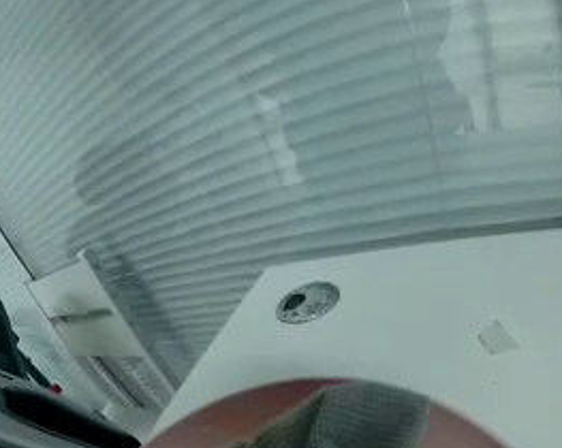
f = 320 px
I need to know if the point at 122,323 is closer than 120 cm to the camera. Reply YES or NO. YES
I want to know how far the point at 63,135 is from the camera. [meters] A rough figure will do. 0.49 m
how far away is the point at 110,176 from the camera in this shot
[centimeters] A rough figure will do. 49 cm
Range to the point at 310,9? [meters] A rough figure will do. 0.31 m
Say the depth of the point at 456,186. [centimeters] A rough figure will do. 32 cm
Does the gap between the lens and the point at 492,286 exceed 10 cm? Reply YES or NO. YES
